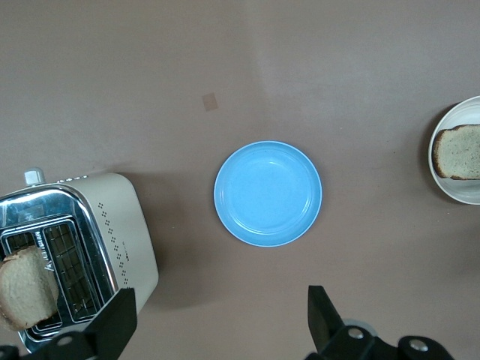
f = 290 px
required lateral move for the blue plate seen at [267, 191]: right
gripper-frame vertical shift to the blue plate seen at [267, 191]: up 1.2 cm
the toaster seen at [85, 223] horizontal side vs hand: left
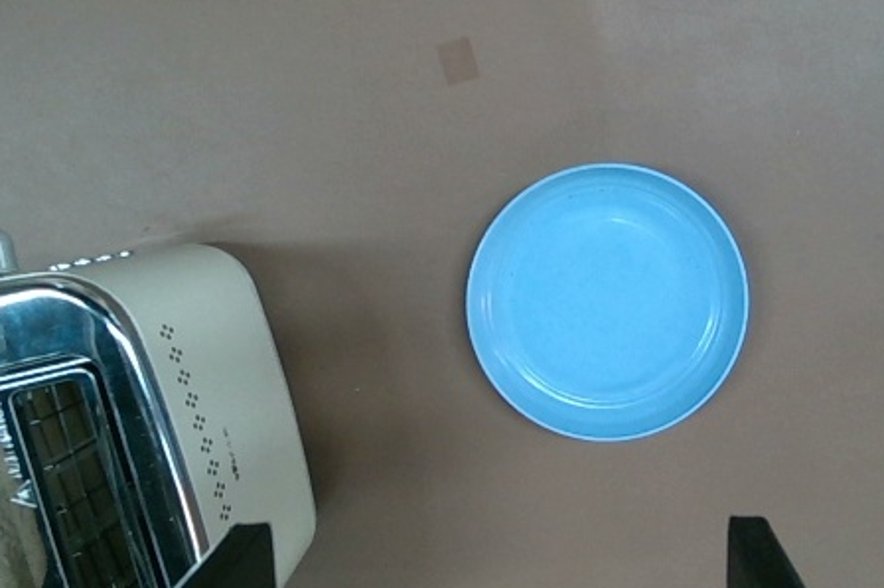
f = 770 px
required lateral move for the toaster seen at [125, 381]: left
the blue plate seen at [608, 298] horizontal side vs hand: right
